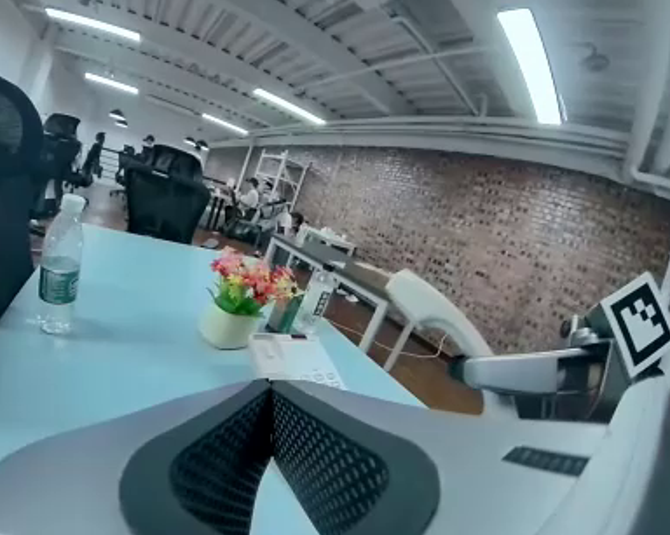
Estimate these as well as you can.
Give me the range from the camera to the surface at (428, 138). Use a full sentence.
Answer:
The surface at (428, 138) appears at a camera distance of 3.56 metres.
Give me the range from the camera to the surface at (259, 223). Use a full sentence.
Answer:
The surface at (259, 223) appears at a camera distance of 3.32 metres.
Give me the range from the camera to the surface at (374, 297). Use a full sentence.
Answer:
The surface at (374, 297) appears at a camera distance of 1.68 metres.
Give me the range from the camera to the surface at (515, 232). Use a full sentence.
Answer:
The surface at (515, 232) appears at a camera distance of 2.90 metres.
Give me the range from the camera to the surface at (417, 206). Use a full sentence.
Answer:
The surface at (417, 206) appears at a camera distance of 3.75 metres.
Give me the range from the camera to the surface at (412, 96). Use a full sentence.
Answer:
The surface at (412, 96) appears at a camera distance of 3.44 metres.
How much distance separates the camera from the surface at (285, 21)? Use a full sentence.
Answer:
The image puts the surface at (285, 21) at a depth of 2.05 metres.
